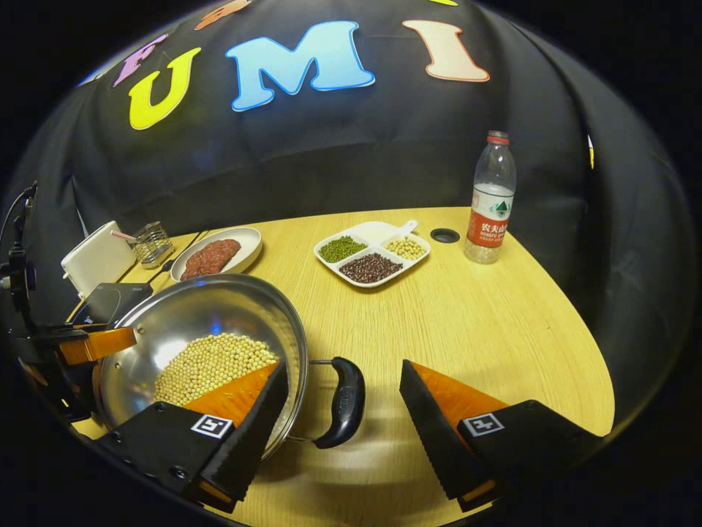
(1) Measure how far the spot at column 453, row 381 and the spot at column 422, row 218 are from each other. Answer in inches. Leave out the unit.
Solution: 17.9
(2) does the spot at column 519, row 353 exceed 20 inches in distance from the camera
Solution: no
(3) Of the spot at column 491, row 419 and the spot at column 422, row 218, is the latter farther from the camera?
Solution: yes
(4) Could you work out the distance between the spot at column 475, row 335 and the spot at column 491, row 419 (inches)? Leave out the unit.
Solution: 7.5
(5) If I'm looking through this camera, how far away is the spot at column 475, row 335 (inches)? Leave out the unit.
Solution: 9.0
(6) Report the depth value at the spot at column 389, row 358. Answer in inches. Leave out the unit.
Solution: 8.9
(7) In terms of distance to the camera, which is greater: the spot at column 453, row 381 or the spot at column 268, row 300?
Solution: spot at column 268, row 300
